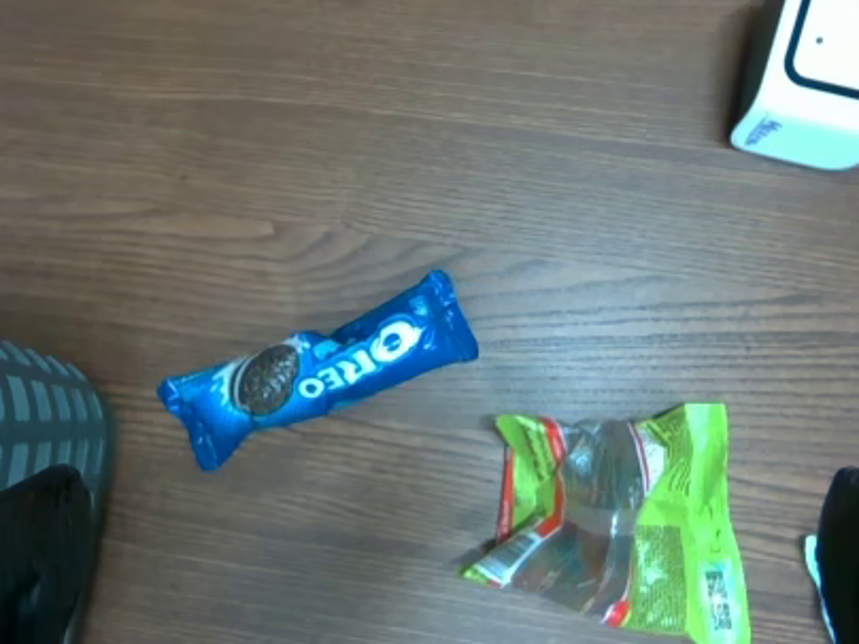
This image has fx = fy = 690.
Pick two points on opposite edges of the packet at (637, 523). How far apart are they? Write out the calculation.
Real span ≈ 14.2 cm
Opposite edges: (500, 523), (730, 523)
Span in the image = 730 − 500 = 230 px
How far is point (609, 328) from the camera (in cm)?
46.1
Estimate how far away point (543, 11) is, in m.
0.505
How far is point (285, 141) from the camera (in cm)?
48.5
